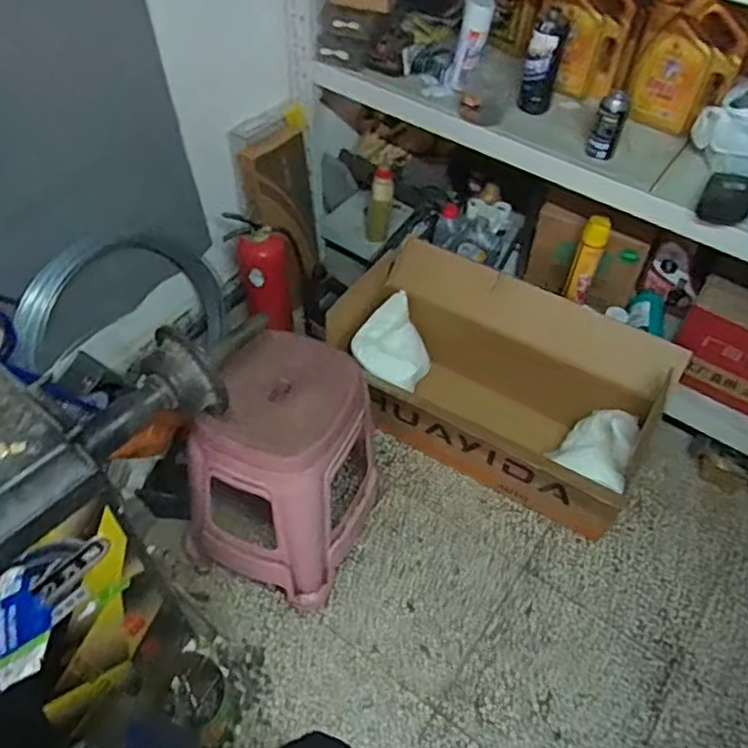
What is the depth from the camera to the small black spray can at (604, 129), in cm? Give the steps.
Edge pixels: (620, 89), (596, 159)
True size across the line of sight ≈ 16.1 cm
Size in pixels = √((620 - 596)² + (159 - 89)²) = 74 px
Focal length ≈ 660 px
Depth = focal length · true size / size in pixels = 660 · 16.1 / 74 = 143.6 cm
